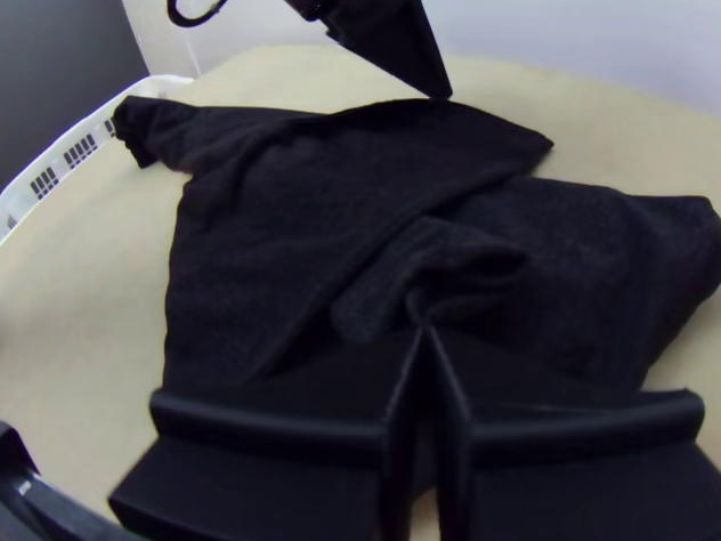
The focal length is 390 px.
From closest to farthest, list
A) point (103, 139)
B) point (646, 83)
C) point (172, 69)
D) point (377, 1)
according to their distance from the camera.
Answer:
point (377, 1), point (646, 83), point (103, 139), point (172, 69)

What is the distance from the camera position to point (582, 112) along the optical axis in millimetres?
276

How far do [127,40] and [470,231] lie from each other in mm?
1666

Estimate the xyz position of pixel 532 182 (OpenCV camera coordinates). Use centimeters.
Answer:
(8.9, -4.6, 18.7)

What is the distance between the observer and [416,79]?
0.659 ft

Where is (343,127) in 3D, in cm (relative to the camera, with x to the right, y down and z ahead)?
(-1.5, -11.1, 29.2)

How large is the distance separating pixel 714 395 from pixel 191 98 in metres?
0.71

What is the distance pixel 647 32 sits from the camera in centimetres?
27.8

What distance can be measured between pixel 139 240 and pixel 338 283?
9.62 inches

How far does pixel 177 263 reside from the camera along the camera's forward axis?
248 mm

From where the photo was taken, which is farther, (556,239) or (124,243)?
(124,243)

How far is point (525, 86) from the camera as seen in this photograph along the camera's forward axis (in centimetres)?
32.3

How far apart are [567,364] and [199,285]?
189 millimetres

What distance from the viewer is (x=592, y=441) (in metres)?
0.04

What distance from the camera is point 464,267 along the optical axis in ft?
0.48

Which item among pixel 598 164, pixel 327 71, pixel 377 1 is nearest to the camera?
pixel 377 1

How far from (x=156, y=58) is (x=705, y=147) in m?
1.60

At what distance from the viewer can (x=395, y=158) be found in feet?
0.84

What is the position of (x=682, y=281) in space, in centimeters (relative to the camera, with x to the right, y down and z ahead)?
(12.6, 0.8, 11.7)

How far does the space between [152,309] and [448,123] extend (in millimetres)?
256

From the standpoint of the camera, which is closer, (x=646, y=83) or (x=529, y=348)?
(x=529, y=348)

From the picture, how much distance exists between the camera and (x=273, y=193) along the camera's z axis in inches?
9.53

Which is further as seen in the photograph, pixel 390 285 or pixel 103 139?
pixel 103 139
